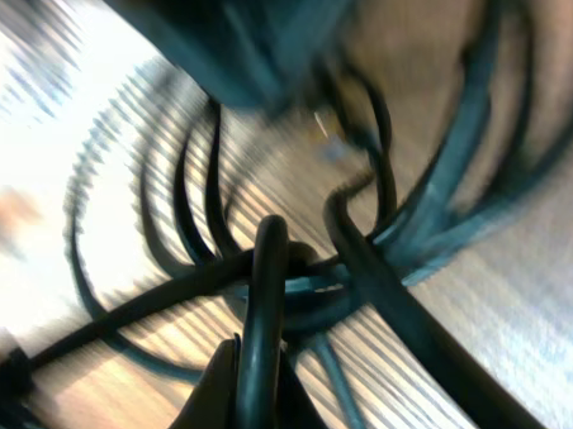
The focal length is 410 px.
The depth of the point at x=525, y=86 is 0.184 m.
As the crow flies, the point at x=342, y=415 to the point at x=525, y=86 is 0.185 m.
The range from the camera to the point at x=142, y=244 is 0.231 m.
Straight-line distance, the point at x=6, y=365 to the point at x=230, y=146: 0.223 m.
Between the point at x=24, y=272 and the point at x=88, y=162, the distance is 0.090 m.
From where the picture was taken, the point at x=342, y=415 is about 0.228 m away.
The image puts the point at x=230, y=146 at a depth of 0.211 m.
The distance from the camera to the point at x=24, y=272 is 0.250 m.
